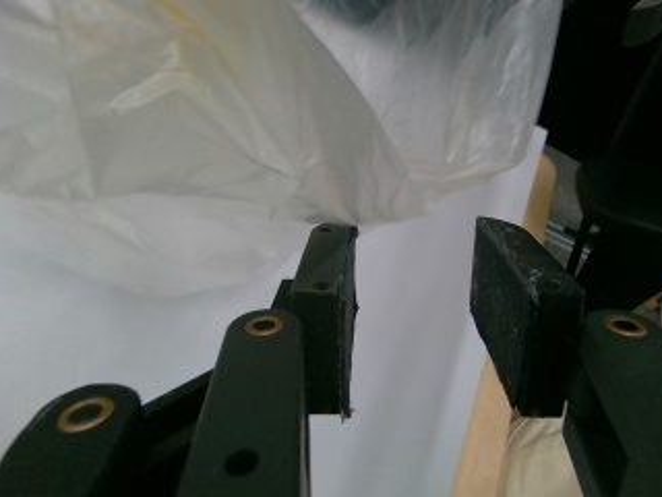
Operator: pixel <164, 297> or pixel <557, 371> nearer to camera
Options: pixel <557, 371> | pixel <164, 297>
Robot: pixel <557, 371>
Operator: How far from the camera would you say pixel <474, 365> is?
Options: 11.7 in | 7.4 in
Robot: 11.7 in
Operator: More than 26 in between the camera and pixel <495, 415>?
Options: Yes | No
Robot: No
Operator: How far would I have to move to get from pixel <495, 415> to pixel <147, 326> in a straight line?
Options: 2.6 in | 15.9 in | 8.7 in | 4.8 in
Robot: 8.7 in
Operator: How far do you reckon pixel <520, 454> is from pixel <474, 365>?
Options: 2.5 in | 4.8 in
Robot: 2.5 in
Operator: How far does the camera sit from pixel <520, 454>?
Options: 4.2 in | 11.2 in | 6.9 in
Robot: 11.2 in
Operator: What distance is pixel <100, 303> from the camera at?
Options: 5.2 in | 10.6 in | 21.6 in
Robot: 10.6 in
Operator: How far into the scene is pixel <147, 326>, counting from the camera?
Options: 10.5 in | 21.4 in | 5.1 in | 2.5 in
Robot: 10.5 in
